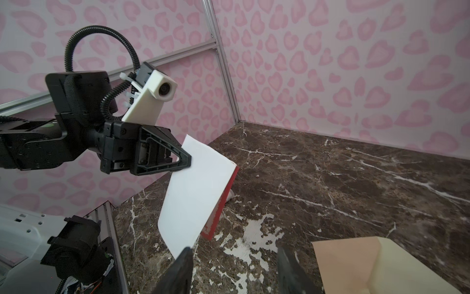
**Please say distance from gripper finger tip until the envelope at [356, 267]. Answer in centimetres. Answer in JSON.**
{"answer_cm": 30.9}

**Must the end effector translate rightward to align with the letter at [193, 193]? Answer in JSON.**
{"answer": false}

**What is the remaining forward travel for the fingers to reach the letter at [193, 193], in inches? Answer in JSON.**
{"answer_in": 4.0}

